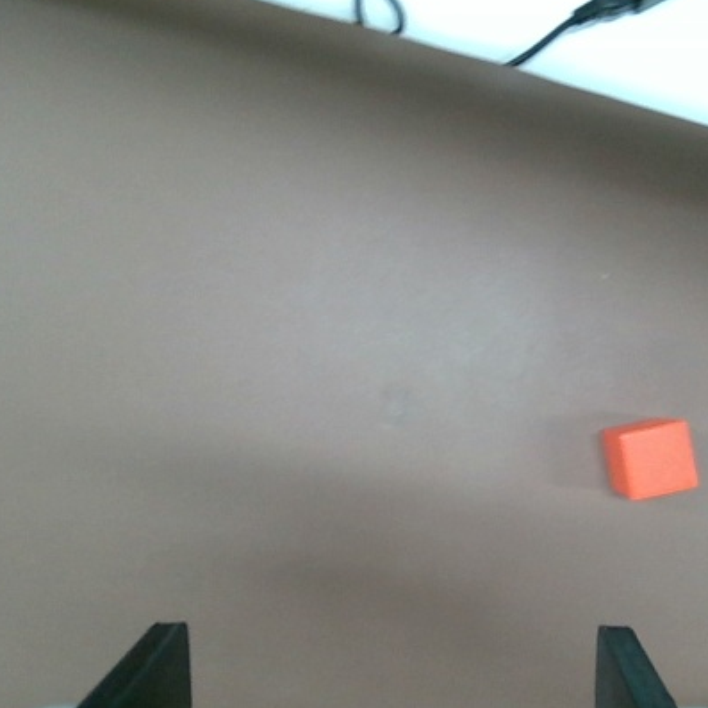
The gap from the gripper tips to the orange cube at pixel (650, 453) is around 37.2 centimeters.
